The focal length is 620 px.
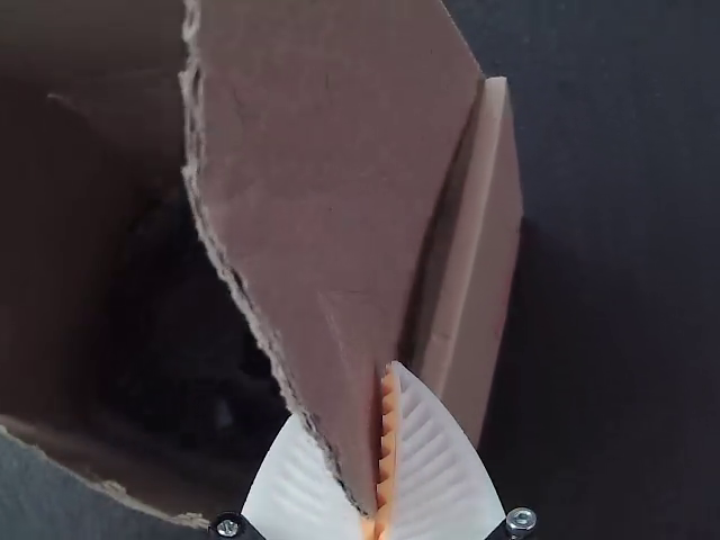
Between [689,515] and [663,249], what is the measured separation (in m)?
0.101

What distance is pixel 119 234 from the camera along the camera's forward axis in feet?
0.839

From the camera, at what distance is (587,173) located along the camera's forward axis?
0.716ft

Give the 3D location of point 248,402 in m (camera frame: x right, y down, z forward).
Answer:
(-0.048, 0.047, 0.240)

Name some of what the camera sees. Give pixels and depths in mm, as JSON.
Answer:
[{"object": "cooling fan", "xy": [191, 370], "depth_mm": 251}]

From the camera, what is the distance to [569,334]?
211 millimetres

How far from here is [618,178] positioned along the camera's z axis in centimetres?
21.4

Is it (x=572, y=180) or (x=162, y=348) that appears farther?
(x=162, y=348)

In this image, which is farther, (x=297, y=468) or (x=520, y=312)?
(x=520, y=312)

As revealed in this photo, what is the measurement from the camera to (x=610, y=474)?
0.646 feet

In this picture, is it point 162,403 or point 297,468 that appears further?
point 162,403

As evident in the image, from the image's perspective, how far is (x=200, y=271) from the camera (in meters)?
0.258

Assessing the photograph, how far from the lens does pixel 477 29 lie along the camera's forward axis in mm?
242

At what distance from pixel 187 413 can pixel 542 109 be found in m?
0.191

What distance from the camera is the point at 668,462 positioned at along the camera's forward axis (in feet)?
0.624

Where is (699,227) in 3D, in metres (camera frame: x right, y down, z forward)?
(0.124, -0.021, 0.201)

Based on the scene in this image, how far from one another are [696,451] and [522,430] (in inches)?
2.72

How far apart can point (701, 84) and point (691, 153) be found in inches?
1.33
